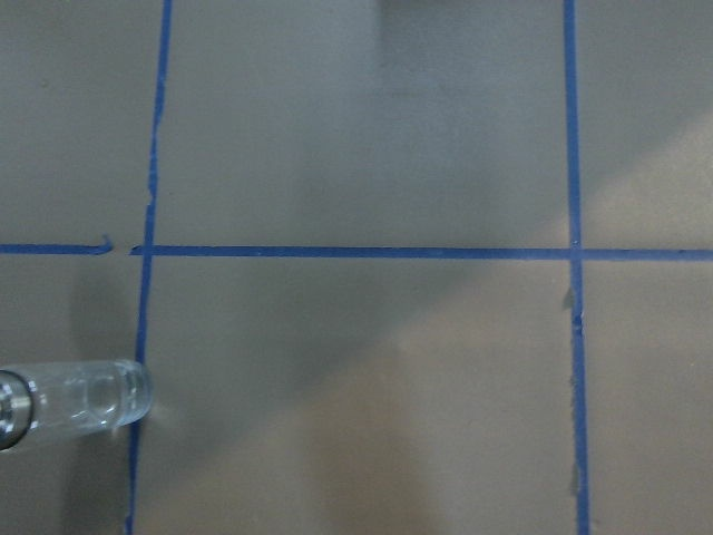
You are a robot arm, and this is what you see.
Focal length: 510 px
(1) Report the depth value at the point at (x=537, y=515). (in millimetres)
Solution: 435 mm
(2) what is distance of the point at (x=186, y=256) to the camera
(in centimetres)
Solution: 50.1 cm
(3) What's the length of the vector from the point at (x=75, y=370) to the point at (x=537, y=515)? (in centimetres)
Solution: 39.8 cm
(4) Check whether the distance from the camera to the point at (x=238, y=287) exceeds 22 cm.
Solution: Yes
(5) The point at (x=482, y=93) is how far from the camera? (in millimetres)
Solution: 482 mm
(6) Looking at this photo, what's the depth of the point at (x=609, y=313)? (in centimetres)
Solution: 44.7 cm
